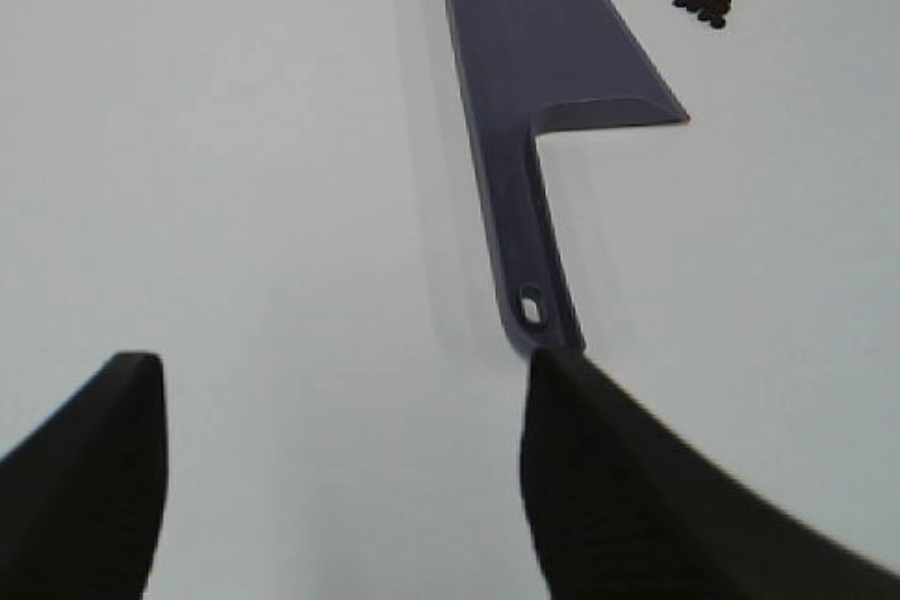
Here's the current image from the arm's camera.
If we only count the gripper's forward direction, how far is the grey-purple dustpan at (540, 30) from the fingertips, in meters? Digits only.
0.419
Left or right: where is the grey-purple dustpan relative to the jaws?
right
